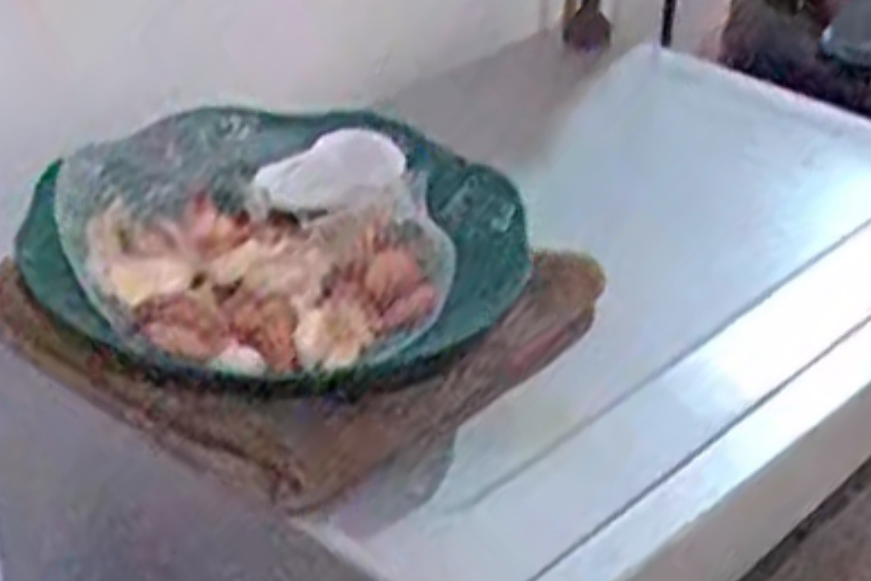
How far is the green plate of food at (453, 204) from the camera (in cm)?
63.6
